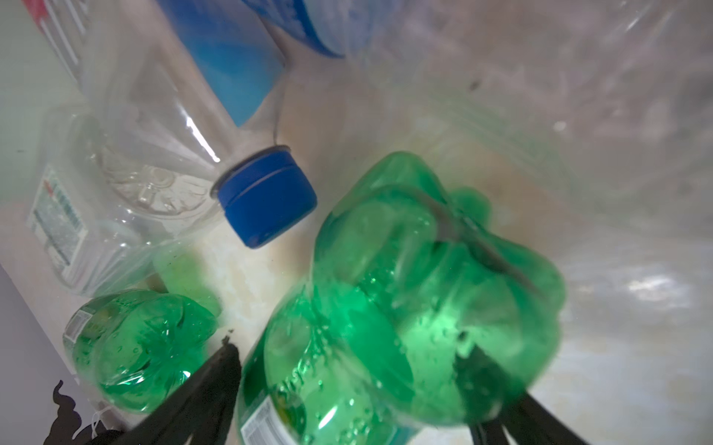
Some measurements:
the spot at pixel <142, 305> depth value:
15.3 cm
the spot at pixel <478, 193> depth value:
8.8 cm
the spot at pixel <630, 27> depth value:
6.0 cm
the spot at pixel <608, 284> depth value:
8.0 cm
the spot at pixel <608, 121> depth value:
6.8 cm
the spot at pixel <373, 121> depth value:
9.6 cm
camera depth of the spot at pixel <217, 253>:
16.4 cm
